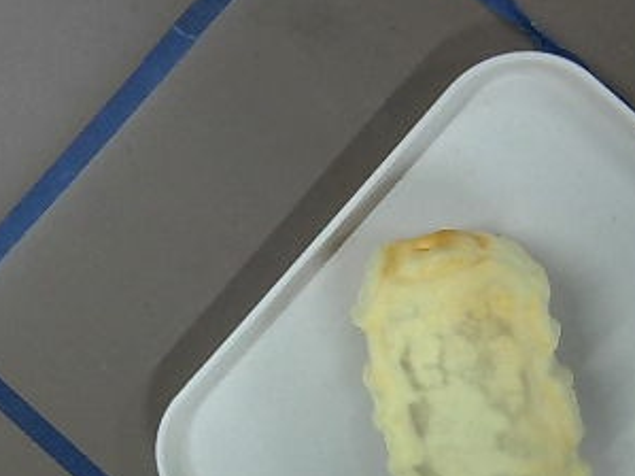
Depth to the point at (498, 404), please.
33.6 cm
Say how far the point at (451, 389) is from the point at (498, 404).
1.6 cm
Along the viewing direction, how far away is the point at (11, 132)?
36.9 cm
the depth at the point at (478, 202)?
37.0 cm
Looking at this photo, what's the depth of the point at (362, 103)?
36.8 cm
